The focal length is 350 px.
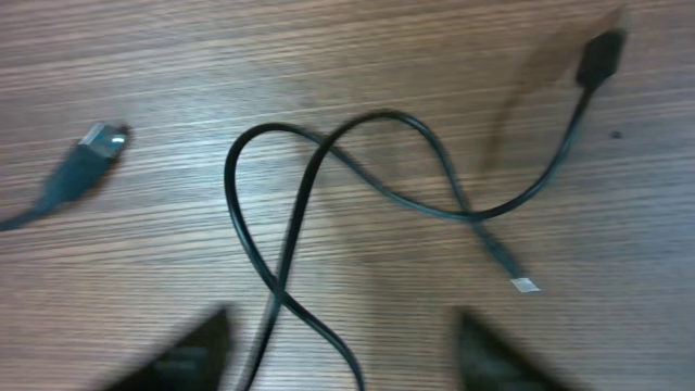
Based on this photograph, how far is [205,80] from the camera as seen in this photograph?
0.524ft

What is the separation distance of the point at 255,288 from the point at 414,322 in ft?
0.248

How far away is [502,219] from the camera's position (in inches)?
6.11

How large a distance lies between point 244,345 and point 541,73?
18.3 centimetres

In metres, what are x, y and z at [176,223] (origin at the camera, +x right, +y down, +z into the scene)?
(-0.082, 0.013, 0.167)

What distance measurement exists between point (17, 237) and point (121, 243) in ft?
0.177

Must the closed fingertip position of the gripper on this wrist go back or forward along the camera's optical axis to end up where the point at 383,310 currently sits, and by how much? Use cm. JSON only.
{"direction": "forward", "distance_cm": 6.8}

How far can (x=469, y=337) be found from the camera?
0.075 m

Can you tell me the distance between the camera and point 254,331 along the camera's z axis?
16.8cm

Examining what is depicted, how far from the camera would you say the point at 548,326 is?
158 millimetres

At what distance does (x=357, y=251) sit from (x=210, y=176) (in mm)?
77

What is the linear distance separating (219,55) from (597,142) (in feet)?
0.557

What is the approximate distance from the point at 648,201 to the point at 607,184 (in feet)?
0.062

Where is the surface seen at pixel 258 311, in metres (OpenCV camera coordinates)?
(-0.042, 0.054, 0.167)

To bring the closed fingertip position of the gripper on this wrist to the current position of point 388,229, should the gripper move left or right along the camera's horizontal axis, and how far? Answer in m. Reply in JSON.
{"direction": "right", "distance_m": 0.019}

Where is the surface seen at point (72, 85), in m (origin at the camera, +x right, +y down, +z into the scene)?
(-0.130, -0.053, 0.164)

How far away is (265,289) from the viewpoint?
0.166m

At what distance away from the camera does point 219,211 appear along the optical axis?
0.165 m

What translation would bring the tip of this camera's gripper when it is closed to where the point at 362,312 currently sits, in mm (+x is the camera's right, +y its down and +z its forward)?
(7, 20, 68)

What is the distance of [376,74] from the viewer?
15.4 cm

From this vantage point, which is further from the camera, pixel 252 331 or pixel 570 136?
pixel 252 331

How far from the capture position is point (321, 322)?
165 millimetres

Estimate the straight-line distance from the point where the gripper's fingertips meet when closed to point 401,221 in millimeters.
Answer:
72
